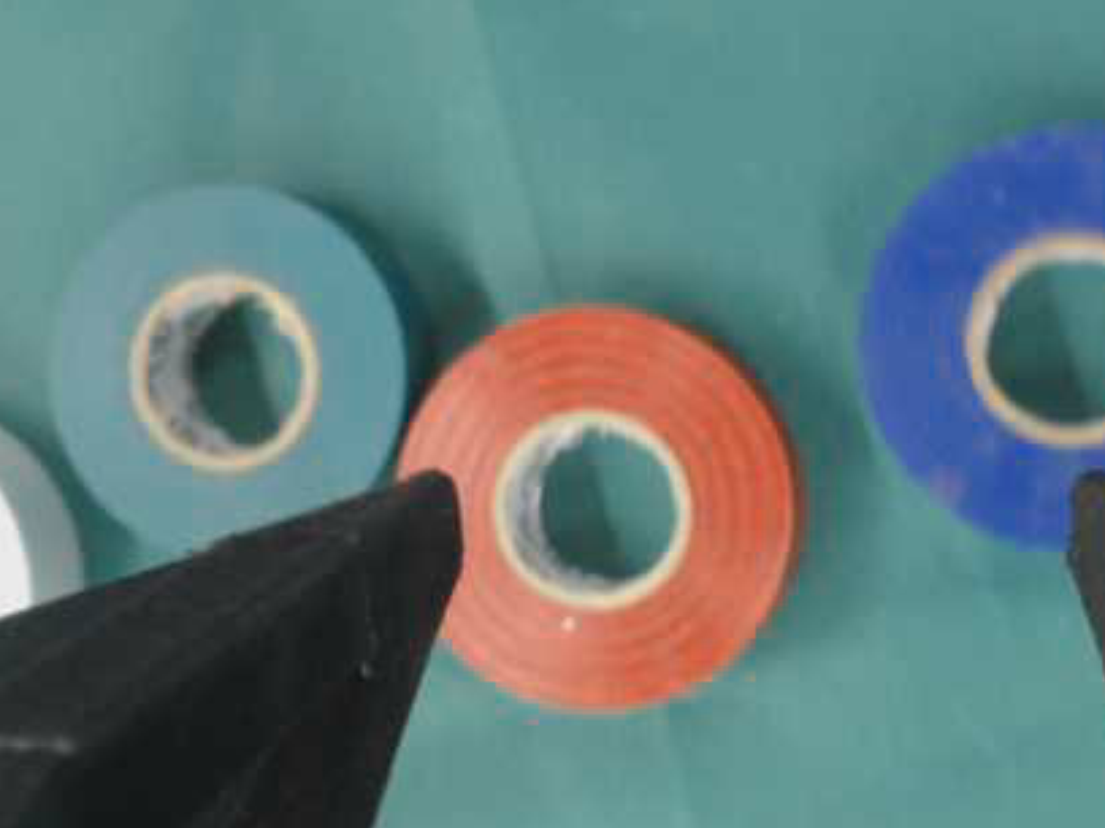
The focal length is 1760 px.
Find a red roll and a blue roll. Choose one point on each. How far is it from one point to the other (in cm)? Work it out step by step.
Red roll: pixel (572, 639), depth: about 31.7 cm
Blue roll: pixel (1079, 193), depth: about 29.7 cm
Offset across the image: about 11.8 cm
Depth offset = 31.7 - 29.7 = 2.0 cm
Straight-line distance = sqrt(offset across the image^2 + depth offset^2) = sqrt(11.8^2 + 2.0^2) = 12.0 cm
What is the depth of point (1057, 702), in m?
0.321
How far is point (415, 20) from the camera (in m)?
0.329
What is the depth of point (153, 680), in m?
0.098
